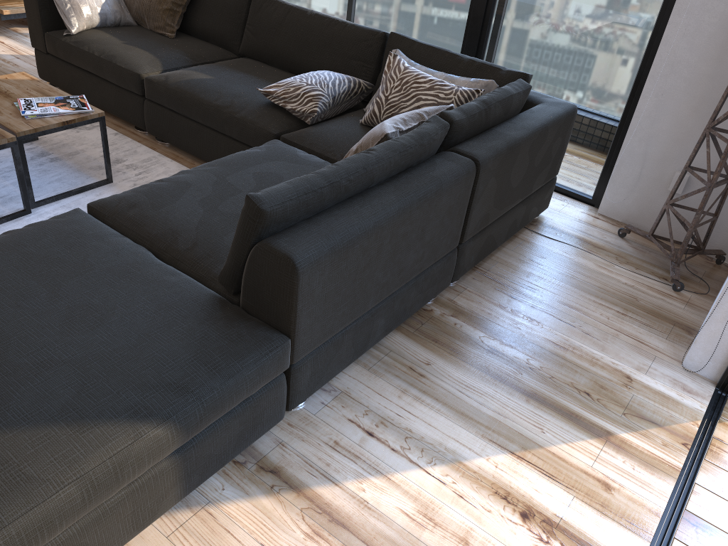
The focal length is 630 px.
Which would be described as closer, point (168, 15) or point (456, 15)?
point (456, 15)

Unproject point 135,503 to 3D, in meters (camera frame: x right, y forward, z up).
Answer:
(-0.53, 1.45, -0.51)

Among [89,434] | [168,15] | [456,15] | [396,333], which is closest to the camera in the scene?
[89,434]

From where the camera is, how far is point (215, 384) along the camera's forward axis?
5.07ft

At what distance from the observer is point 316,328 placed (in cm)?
181

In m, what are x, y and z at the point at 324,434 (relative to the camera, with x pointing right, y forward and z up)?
(-0.12, 1.90, -0.46)

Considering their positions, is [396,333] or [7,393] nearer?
[7,393]

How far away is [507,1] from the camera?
10.8 feet

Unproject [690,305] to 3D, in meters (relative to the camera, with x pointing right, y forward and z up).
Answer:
(1.41, 2.72, -0.10)

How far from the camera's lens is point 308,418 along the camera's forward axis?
1.94 m

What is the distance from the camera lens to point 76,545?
1348 millimetres

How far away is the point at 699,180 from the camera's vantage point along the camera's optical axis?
9.82 feet

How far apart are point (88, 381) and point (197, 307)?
0.37 metres

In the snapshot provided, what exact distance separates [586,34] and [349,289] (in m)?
2.10

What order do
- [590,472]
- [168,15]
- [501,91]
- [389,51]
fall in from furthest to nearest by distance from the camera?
[168,15]
[389,51]
[501,91]
[590,472]

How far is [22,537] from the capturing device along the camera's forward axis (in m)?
1.21

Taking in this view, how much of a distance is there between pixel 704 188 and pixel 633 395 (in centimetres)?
106

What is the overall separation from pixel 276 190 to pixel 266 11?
2293 millimetres

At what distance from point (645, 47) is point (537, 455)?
6.91 ft

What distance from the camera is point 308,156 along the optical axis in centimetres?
265

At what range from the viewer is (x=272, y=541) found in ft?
5.23

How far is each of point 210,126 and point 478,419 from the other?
197cm

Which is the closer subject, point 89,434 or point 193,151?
point 89,434
